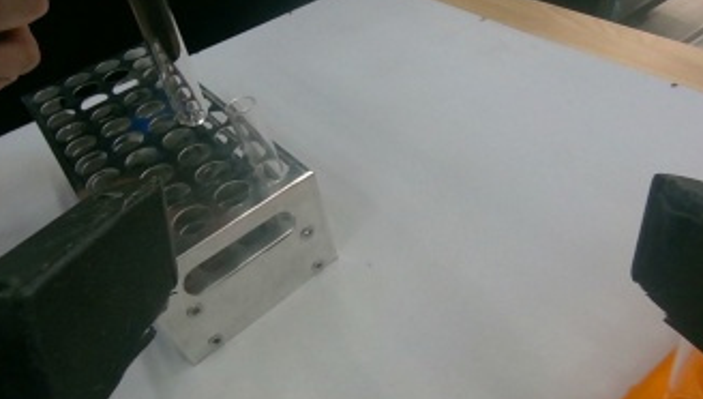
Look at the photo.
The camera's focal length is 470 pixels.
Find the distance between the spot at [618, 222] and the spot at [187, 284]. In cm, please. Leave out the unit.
24.7
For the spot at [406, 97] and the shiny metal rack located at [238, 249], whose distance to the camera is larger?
spot at [406, 97]
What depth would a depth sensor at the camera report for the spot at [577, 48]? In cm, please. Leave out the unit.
44.9
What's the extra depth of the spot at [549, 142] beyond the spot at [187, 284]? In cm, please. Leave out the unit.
10.3
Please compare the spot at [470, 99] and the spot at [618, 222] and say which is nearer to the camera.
spot at [618, 222]
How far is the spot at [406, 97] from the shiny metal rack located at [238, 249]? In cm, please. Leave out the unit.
22.3
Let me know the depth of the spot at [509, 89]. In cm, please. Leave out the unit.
38.8
